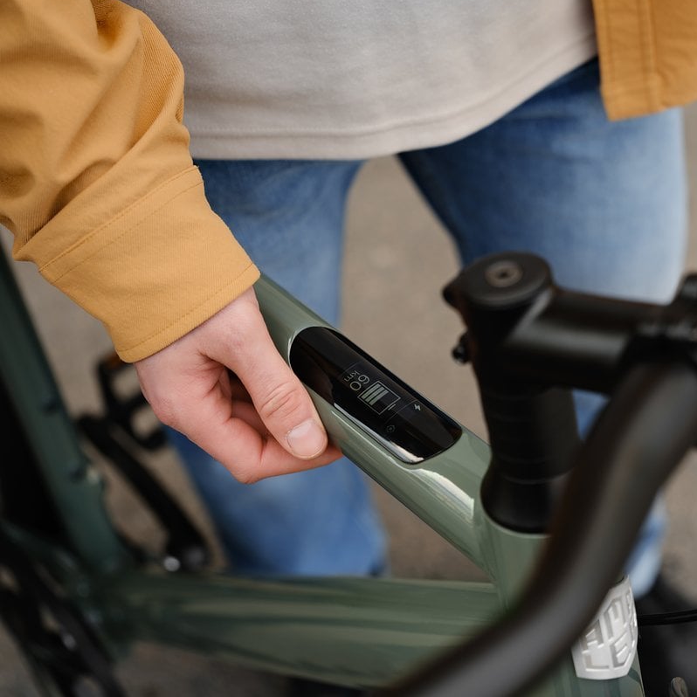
distance from camera to the blue jeans (cm): 119.1
nearer to lens (the denim leg at column 573, row 209 / the jacket cuff): jacket cuff
viewer distance to the black plastic cover (cm): 90.8
the spot at column 245, row 23 or the spot at column 533, row 291 in front: spot at column 533, row 291
closest to lens, the spot at column 383, row 43 or the spot at column 683, row 414: spot at column 683, row 414
distance from the jacket cuff at column 151, row 268 to the blue jeans at column 484, row 209 (cm): 38.7
